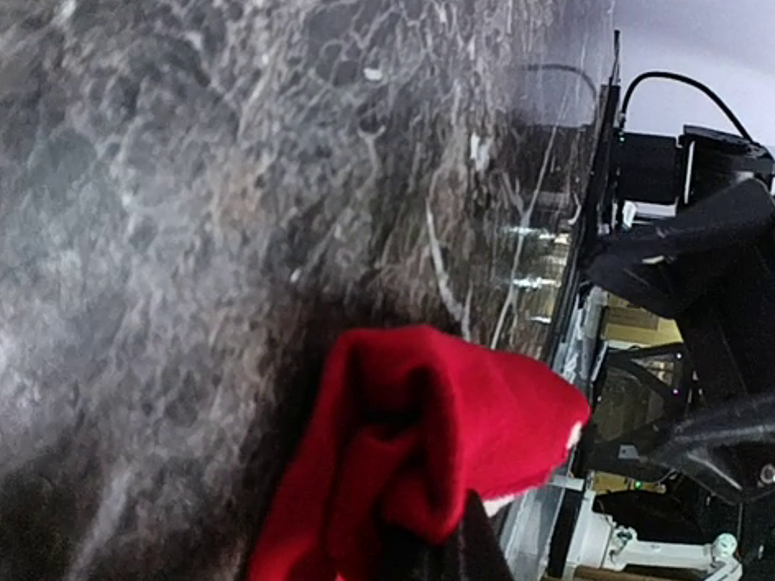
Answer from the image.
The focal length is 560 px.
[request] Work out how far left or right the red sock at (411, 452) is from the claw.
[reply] Around 0.005 metres left.
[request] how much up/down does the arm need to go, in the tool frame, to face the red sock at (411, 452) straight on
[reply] Looks like 0.022 metres up.
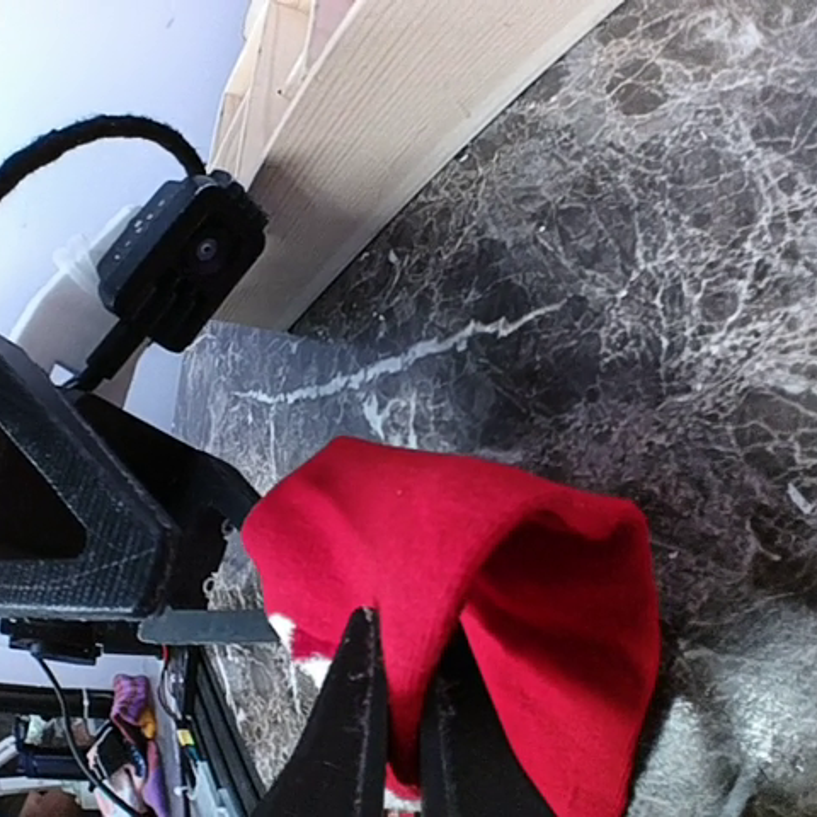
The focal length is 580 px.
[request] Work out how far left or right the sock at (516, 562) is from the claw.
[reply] Around 0.020 metres right.
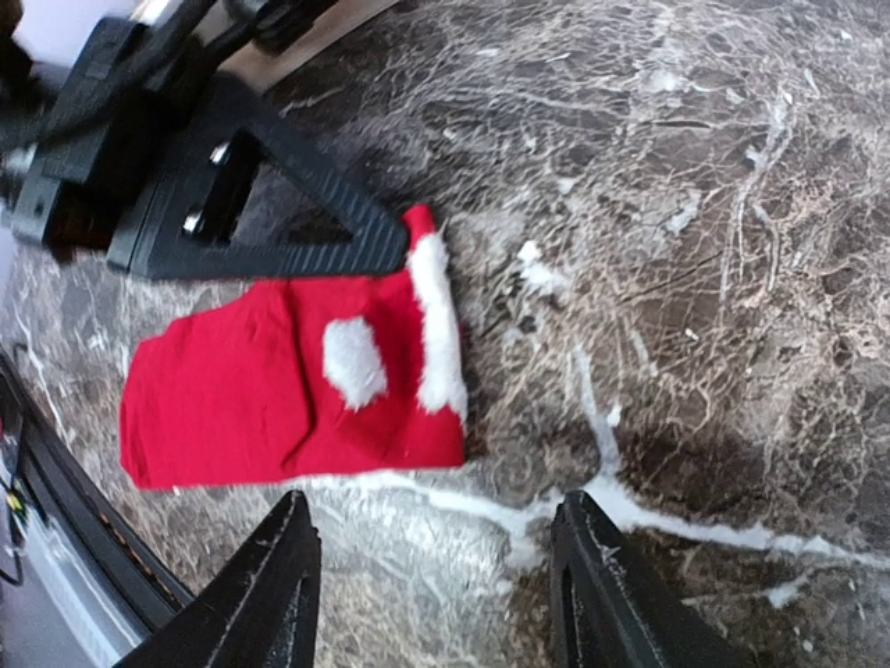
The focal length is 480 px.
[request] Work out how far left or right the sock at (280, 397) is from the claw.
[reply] Around 0.056 metres left.
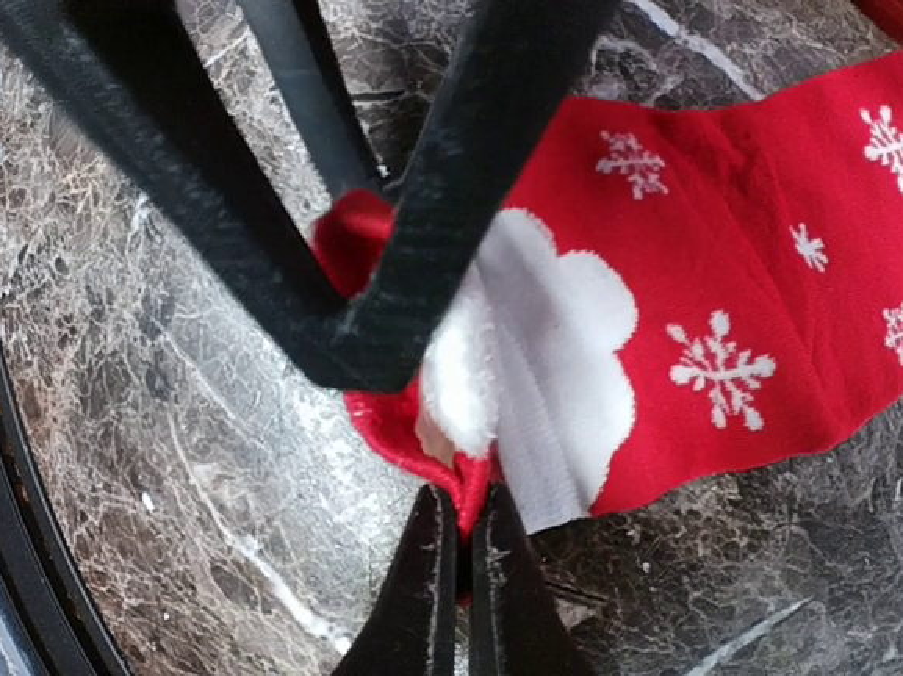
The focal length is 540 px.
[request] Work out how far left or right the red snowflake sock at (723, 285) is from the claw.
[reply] Around 0.053 metres right.
